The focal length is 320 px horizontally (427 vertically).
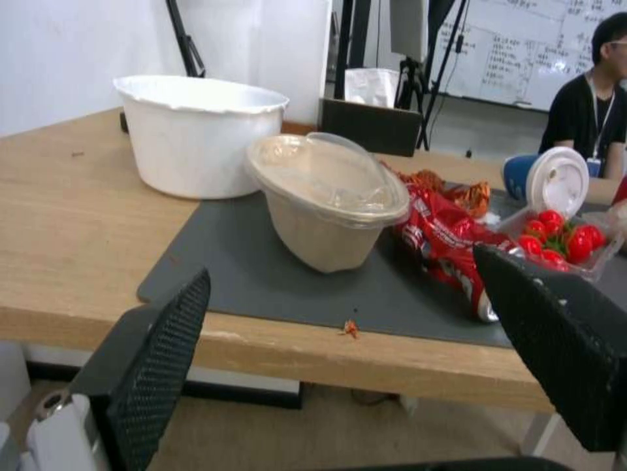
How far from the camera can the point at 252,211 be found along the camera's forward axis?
0.393 meters

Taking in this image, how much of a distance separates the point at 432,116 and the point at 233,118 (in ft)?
9.083

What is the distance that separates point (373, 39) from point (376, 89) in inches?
81.14

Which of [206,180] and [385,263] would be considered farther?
[206,180]

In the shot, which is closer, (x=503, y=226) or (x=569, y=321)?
(x=569, y=321)

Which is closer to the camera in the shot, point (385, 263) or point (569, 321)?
point (569, 321)

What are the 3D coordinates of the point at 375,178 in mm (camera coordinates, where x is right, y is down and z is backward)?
(66, -47, -328)

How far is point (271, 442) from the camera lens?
104.6 centimetres

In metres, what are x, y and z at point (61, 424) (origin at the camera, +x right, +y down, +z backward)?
(-0.049, 0.027, -0.062)

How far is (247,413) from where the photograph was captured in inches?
43.77

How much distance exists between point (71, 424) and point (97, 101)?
939 mm

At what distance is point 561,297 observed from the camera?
0.258 ft

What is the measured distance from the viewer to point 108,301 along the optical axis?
0.798 ft

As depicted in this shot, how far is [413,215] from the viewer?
1.057ft

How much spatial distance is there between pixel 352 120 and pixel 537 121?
113.58 inches

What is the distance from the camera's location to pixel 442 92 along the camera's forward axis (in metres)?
2.521

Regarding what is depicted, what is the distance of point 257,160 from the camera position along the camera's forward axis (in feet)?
1.040

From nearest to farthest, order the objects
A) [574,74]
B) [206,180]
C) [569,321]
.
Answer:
[569,321] < [206,180] < [574,74]

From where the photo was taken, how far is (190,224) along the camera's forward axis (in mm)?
348

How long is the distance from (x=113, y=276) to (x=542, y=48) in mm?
3124

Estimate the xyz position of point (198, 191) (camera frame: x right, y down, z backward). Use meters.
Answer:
(-0.140, -0.044, -0.392)

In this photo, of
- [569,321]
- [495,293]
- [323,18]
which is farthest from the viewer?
[323,18]

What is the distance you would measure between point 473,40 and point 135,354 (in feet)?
9.491
